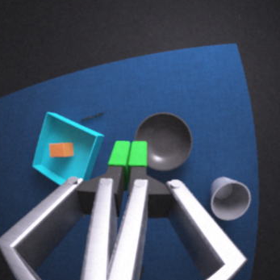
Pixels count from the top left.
**Looking at this photo, what's the depth of the tray seen at [80, 147], in cm?**
~47.5 cm

**quick q: the block seen at [61, 149] under 110 cm from the cam?**
yep

**If you measured straight from the spot at [184, 158] to the spot at [258, 38] with a ruler, what would you get, in cm?**
~144.9 cm

